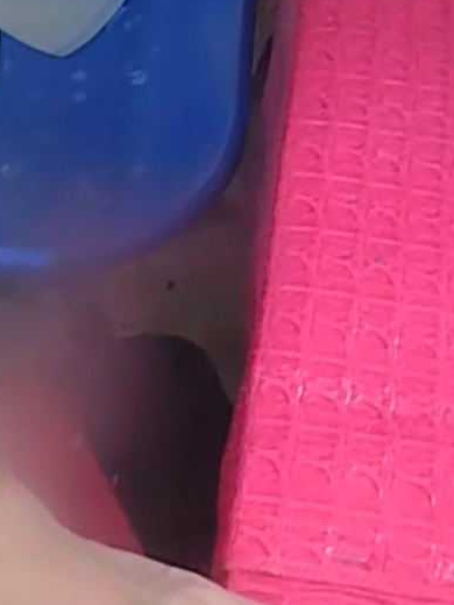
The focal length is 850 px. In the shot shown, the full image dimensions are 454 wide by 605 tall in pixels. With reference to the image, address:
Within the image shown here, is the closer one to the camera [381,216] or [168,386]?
[381,216]

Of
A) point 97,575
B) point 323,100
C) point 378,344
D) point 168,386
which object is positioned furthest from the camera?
point 168,386

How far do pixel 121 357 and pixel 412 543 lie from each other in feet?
1.171

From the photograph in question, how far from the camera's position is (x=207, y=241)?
45.64 inches

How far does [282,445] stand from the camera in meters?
0.291

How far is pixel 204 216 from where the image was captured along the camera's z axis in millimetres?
1128

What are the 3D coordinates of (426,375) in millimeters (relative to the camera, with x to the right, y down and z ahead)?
(71, 26, 306)

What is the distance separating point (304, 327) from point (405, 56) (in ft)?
0.455

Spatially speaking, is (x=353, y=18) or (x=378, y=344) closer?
(x=378, y=344)

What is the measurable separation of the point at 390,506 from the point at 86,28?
63.5 cm

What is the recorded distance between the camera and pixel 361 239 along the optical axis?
32.8cm

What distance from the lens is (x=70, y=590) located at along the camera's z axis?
0.777ft

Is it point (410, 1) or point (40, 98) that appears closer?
point (410, 1)

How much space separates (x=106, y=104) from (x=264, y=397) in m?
0.514

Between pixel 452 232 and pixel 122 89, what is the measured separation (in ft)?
1.593

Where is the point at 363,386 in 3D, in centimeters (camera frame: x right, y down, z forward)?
(4.8, 2.9, 30.2)

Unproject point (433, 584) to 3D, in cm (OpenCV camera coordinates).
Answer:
(6.5, 8.9, 27.5)

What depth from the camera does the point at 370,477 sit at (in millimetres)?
286

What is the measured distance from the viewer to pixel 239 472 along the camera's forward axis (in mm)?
289

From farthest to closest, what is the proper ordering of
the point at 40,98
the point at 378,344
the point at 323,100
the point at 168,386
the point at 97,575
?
1. the point at 40,98
2. the point at 168,386
3. the point at 323,100
4. the point at 378,344
5. the point at 97,575

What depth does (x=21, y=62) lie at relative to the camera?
780 millimetres

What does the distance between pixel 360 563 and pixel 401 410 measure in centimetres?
5.4

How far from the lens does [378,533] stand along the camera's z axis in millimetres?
280
